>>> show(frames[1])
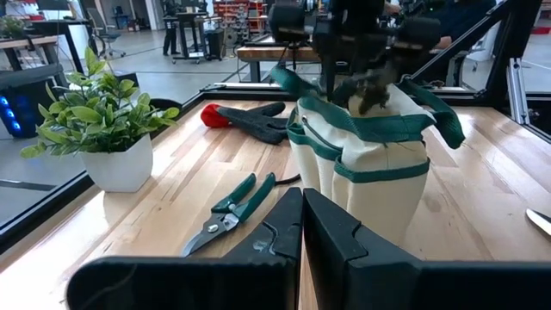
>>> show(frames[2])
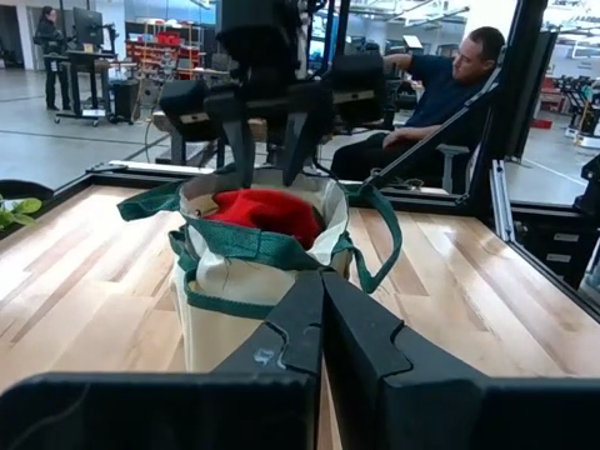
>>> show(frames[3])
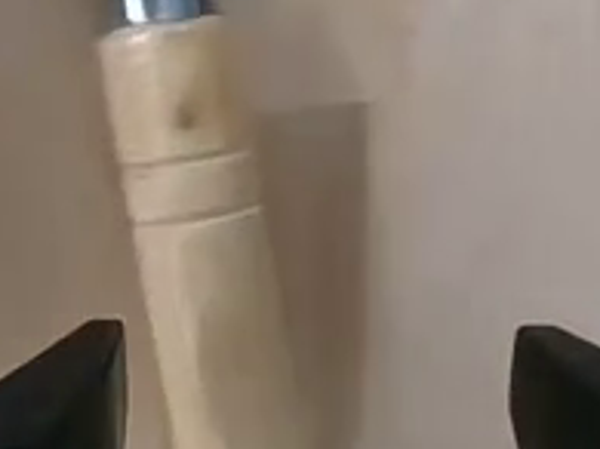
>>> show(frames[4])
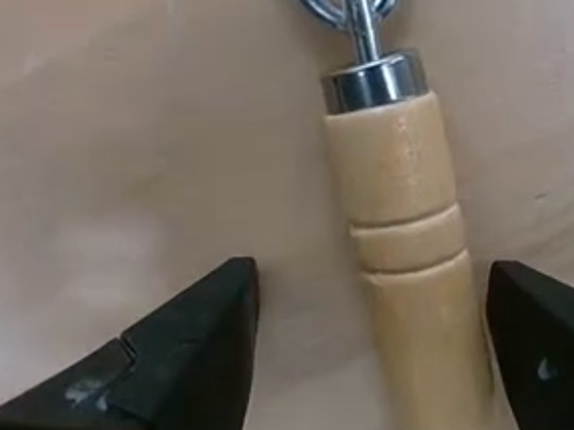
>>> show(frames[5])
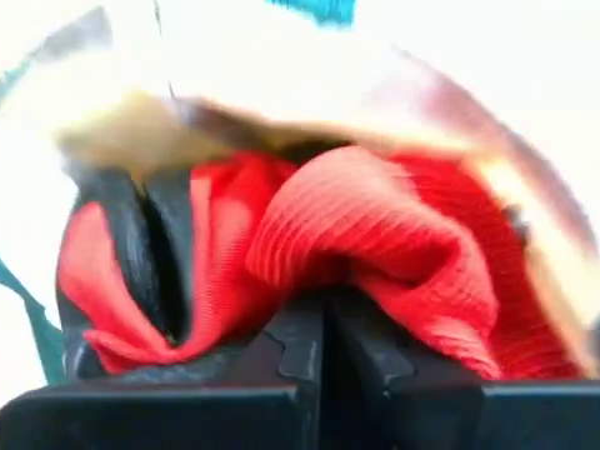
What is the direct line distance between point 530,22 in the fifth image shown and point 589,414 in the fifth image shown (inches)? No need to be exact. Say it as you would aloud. nine inches
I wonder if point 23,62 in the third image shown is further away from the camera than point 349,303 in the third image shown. nope
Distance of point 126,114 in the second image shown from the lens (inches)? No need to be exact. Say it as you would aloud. one hundred sixty-three inches
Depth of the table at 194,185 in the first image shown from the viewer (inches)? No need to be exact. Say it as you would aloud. sixteen inches
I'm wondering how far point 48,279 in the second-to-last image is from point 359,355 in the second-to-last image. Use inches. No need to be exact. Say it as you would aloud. two inches
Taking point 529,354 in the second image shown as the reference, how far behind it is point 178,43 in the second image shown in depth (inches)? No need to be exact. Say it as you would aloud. one hundred forty-one inches
